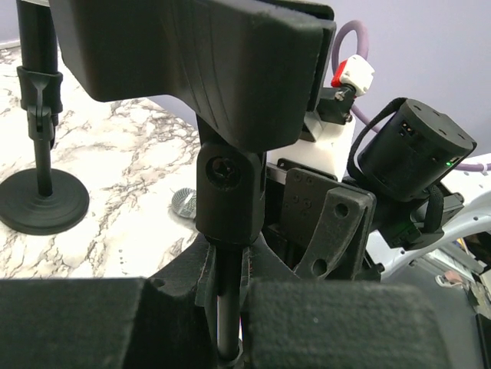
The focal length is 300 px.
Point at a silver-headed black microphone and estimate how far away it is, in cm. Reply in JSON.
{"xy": [185, 197], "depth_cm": 50.2}
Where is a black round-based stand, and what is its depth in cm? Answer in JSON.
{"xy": [29, 213], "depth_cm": 39.3}
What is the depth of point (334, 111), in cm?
18.1
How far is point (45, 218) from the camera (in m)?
0.40
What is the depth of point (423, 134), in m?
0.20
